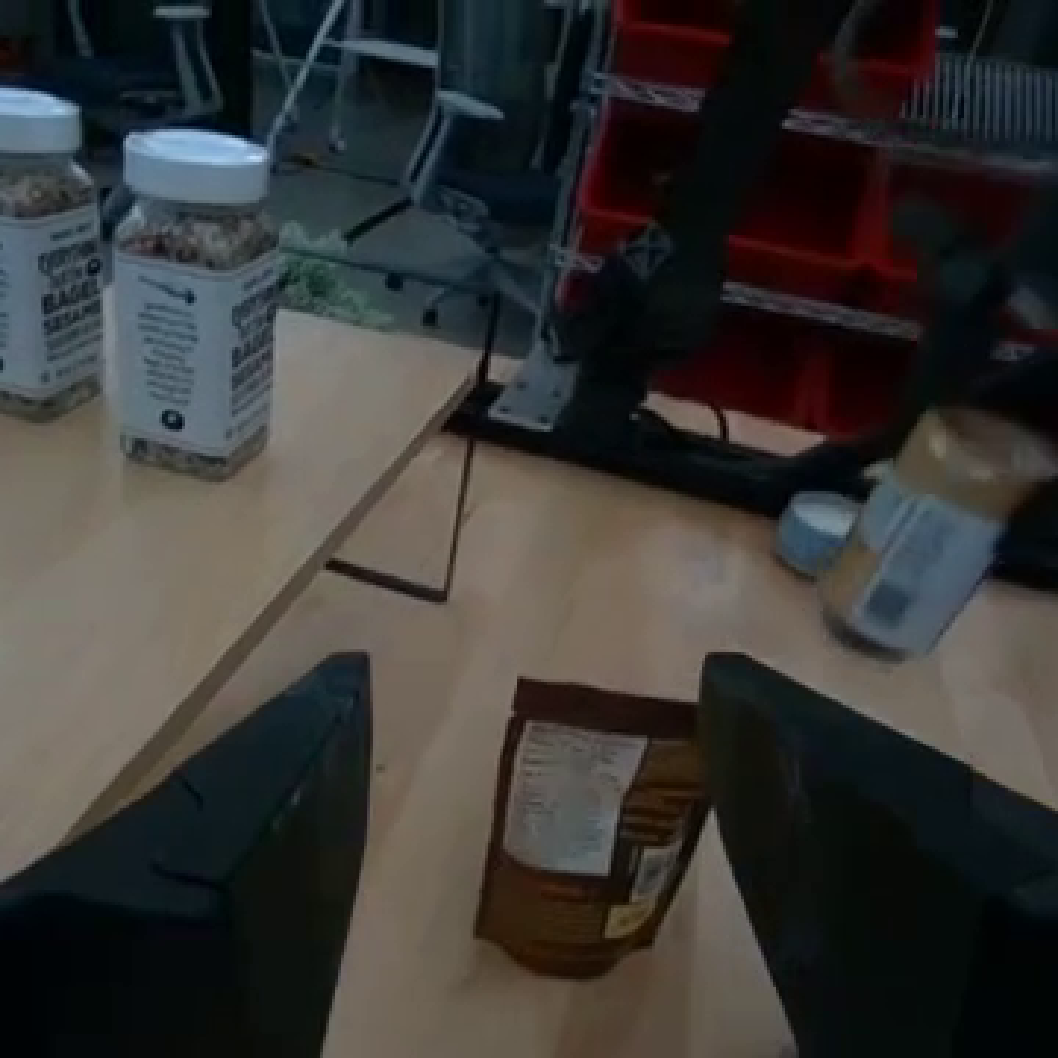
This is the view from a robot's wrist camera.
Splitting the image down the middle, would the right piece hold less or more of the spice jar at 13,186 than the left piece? less
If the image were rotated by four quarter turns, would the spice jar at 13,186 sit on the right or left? left
